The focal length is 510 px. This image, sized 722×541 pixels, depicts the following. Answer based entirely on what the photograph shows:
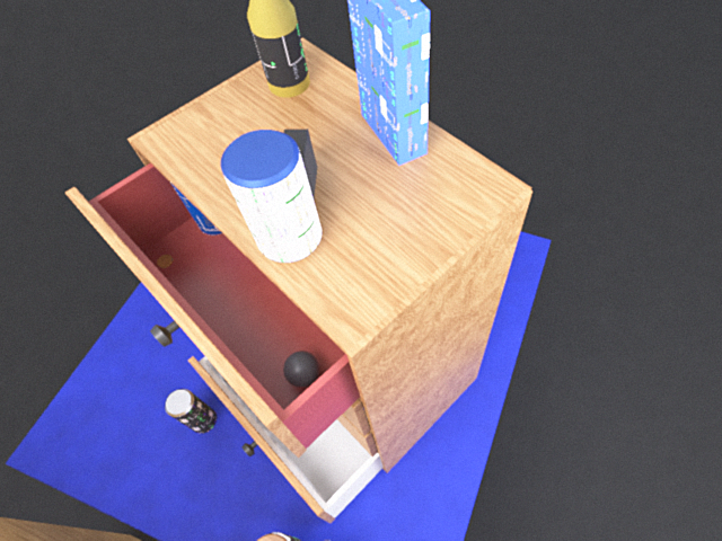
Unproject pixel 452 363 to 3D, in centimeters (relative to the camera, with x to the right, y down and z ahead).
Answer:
(14.5, 14.7, 78.9)

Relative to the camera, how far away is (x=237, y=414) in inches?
36.05

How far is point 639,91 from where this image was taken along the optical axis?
2.360 meters

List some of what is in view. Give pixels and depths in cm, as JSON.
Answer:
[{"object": "can", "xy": [191, 410], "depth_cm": 95.3}, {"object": "box", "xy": [393, 71], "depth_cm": 46.8}, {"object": "ball", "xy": [301, 369], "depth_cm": 57.2}]

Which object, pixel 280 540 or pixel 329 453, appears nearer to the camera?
pixel 280 540

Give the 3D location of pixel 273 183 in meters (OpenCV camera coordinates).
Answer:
(-0.070, -0.071, 0.416)

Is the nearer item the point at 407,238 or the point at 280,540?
the point at 407,238

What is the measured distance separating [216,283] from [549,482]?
130.6 centimetres

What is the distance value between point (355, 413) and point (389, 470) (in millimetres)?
429

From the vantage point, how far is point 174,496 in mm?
998

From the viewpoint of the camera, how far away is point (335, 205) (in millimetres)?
550

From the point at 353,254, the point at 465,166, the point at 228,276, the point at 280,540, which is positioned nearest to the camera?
the point at 353,254

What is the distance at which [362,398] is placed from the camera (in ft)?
1.869

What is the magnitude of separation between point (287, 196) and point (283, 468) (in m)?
0.582

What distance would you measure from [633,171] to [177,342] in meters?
1.941

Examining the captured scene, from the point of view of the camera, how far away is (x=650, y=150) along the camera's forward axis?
2165 millimetres

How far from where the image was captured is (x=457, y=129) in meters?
2.336

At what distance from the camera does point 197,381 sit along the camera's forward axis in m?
1.115
